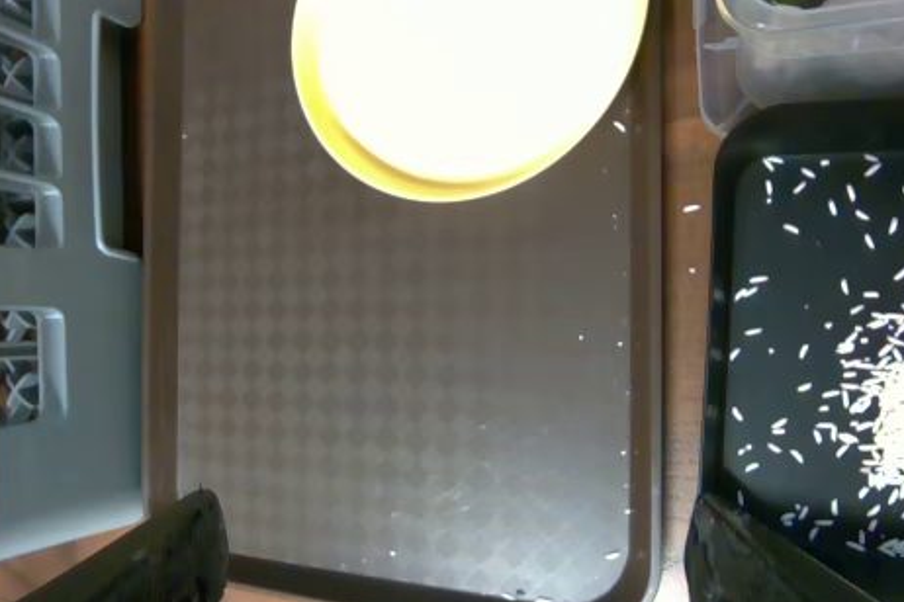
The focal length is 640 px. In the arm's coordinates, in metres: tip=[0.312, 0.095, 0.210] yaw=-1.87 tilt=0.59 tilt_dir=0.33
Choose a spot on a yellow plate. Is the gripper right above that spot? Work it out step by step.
Yellow plate: pixel (564, 86)
Where the gripper would land: (619, 409)
Gap right in the image ≈ -0.024 m
Gap up in the image ≈ 0.154 m
Image right, in the arm's axes = (cos(yaw), sin(yaw)) = (cos(-1.87), sin(-1.87)) = (-0.295, -0.956)
Image up, in the arm's axes = (-sin(yaw), cos(yaw)) = (0.956, -0.295)
Move = gap right * image right + gap up * image up = -0.024 * (-0.295, -0.956) + 0.154 * (0.956, -0.295) = (0.154, -0.022) m
New position = tip + move = (0.312, 0.095) + (0.154, -0.022) = (0.466, 0.073) m
Length of the move = sqrt(0.154^2 + (-0.022)^2) = 0.156 m
Lined up (within 0.02 m)? 0.156 >= 0.02, so no
